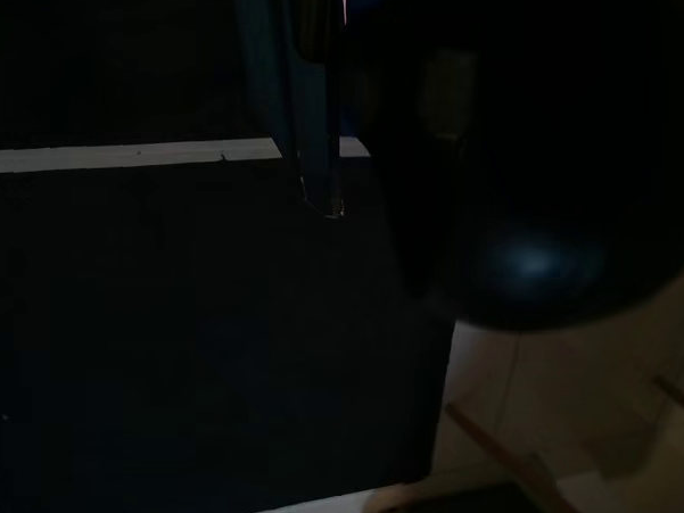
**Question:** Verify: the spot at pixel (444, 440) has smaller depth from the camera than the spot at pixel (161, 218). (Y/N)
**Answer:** N.

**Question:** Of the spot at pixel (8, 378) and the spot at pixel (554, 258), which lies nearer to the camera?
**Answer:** The spot at pixel (554, 258).

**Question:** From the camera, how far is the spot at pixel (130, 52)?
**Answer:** 52.3 cm.

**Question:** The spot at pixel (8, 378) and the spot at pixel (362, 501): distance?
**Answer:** 71.3 cm.

